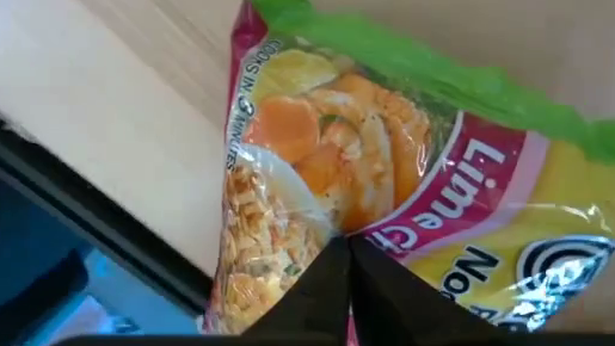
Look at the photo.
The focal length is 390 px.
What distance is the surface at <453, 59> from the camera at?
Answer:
approx. 10.6 centimetres
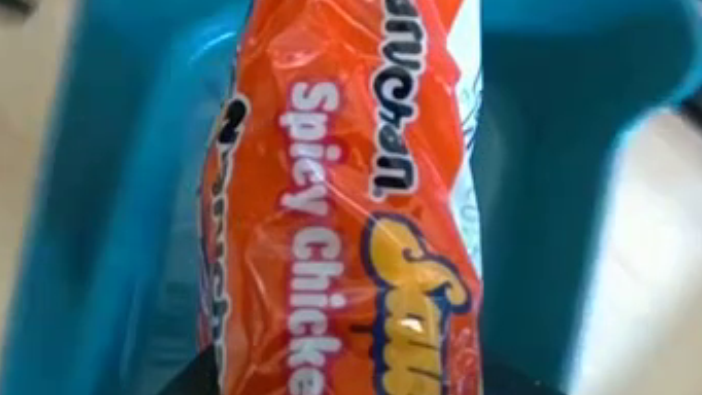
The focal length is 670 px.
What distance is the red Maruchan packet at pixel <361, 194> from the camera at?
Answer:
approx. 8.0 centimetres
